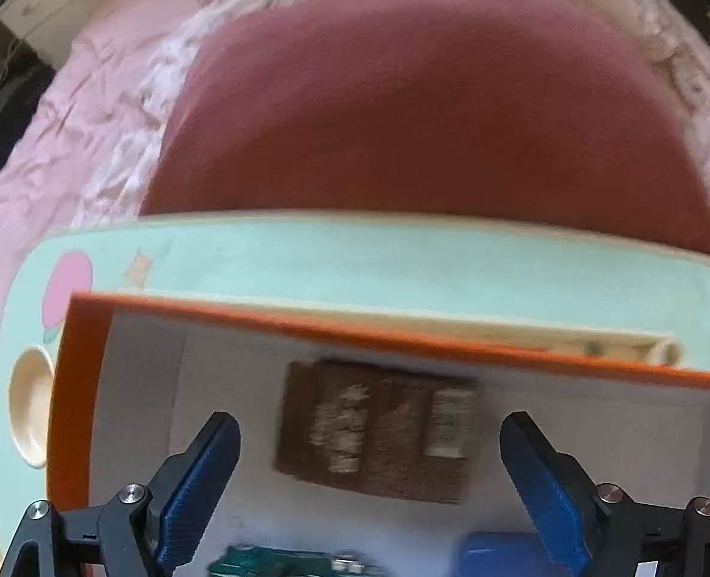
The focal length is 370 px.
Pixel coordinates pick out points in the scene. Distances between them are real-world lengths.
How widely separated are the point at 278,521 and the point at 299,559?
0.021 meters

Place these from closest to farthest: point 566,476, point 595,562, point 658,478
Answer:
1. point 595,562
2. point 566,476
3. point 658,478

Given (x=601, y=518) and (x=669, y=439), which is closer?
(x=601, y=518)

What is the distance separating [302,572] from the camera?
12.7cm

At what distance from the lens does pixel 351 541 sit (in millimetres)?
134

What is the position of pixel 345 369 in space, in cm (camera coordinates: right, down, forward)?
(-0.4, 3.4, 15.2)

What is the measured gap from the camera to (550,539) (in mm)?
65

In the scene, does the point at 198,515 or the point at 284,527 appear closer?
the point at 198,515

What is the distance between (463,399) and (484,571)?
0.077 meters

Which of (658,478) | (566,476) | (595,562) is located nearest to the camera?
(595,562)

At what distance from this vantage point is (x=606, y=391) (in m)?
0.124

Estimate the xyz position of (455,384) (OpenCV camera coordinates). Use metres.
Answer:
(0.039, 0.037, 0.138)

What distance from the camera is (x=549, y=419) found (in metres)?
0.129

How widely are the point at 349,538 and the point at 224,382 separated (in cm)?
9.5

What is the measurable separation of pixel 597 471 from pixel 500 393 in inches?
2.25

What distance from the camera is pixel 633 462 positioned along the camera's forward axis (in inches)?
4.38

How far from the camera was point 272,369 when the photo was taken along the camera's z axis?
16.5 centimetres

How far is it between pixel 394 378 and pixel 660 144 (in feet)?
0.558

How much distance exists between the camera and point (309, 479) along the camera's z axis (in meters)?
0.142

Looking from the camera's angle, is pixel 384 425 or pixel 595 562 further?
pixel 384 425

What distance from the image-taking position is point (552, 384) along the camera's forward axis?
5.19 inches

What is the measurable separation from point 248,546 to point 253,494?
0.094ft

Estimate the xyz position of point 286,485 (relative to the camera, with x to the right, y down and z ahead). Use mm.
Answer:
(-31, 88, 148)
